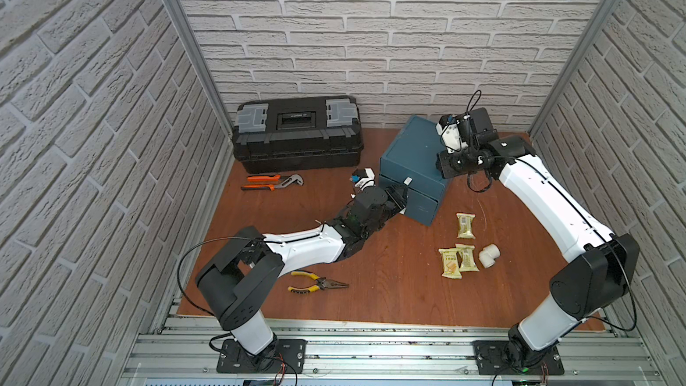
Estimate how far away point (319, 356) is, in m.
0.772
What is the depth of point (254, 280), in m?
0.454
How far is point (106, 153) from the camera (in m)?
0.667
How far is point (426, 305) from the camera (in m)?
0.839
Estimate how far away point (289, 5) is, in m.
0.900
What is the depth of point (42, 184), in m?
0.537
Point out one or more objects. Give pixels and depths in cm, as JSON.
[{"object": "black plastic toolbox", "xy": [309, 133], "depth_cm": 98.8}]
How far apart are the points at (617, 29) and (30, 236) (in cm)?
136.4
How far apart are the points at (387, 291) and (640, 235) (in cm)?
64.3
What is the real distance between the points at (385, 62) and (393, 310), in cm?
75.1
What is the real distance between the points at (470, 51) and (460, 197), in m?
0.471
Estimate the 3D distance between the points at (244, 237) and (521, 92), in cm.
105.1
